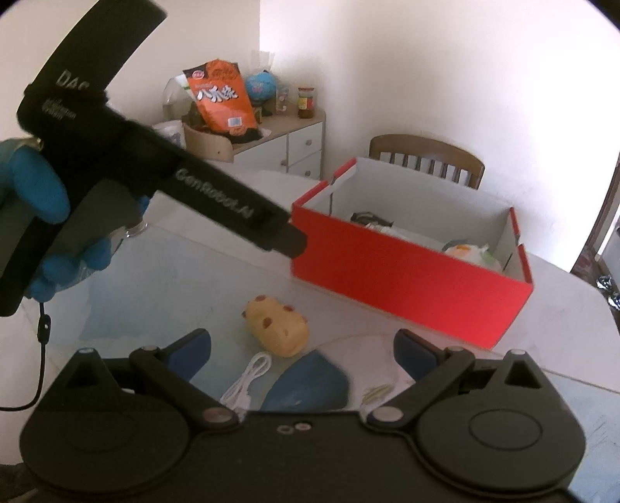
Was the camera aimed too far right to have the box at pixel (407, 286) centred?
No
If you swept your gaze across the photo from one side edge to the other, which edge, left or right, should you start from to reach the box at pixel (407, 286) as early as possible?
Right
